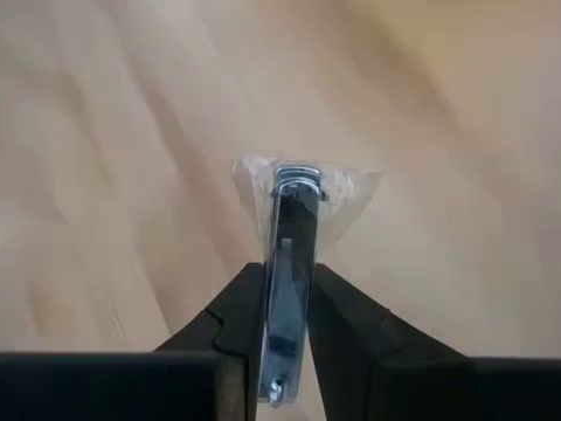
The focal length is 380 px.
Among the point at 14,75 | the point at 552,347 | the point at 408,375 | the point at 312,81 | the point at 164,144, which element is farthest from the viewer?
the point at 14,75

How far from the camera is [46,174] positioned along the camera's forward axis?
0.832ft

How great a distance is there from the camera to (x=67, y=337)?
21.8 cm

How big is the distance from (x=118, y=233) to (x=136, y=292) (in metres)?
0.038

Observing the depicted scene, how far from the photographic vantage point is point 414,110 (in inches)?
7.04

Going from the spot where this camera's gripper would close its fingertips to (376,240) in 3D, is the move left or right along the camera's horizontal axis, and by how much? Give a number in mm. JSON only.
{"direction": "right", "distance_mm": 39}

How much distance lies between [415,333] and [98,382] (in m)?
0.053

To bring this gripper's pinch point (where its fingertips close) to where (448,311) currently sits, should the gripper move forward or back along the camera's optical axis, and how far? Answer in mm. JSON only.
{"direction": "forward", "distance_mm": 48}

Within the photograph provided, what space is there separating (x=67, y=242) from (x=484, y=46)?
0.827ft

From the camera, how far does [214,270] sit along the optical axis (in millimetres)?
195

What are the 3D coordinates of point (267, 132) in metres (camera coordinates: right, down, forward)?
(-0.007, -0.041, 0.202)

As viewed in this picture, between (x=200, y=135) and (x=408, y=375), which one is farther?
(x=200, y=135)

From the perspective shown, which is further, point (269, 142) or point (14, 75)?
point (14, 75)

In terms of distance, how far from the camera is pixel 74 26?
10.89 inches

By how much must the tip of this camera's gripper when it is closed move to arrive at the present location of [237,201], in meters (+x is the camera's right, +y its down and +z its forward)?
(-0.026, -0.024, 0.090)

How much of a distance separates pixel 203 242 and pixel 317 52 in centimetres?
11.7

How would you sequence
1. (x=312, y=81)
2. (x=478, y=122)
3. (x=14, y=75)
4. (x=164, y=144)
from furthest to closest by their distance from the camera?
(x=14, y=75), (x=164, y=144), (x=312, y=81), (x=478, y=122)

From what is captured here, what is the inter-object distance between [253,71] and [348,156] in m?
0.076

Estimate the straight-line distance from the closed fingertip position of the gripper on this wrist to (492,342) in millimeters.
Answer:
93

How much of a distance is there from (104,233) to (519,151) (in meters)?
0.217

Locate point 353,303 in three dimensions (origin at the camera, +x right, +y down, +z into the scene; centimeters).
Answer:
(1.5, 1.9, 7.9)

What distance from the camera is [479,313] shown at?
15.4 centimetres

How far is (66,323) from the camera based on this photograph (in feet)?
0.724

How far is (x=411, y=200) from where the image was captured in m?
0.171

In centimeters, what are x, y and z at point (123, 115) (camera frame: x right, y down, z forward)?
(-10.2, -6.2, 24.0)

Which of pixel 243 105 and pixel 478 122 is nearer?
pixel 478 122

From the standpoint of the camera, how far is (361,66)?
192 millimetres
